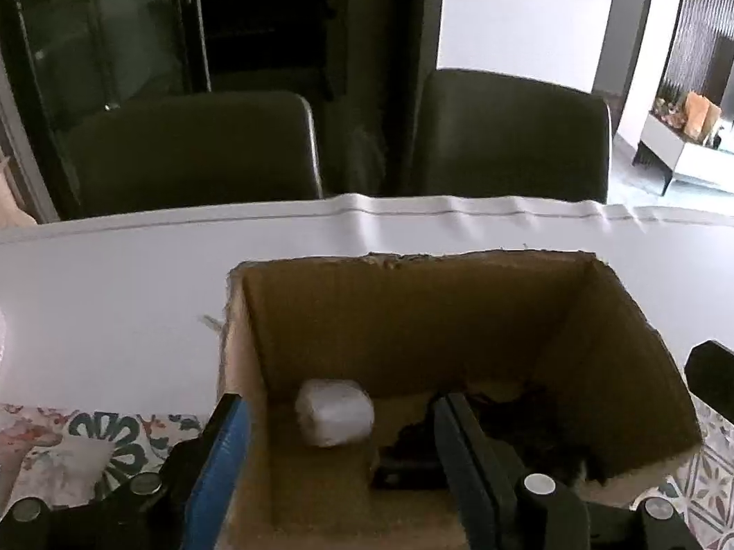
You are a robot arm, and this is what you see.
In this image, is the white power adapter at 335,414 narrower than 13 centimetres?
Yes
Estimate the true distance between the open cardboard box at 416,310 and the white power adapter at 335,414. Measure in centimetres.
8.7 centimetres
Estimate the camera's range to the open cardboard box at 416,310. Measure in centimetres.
25.2 centimetres
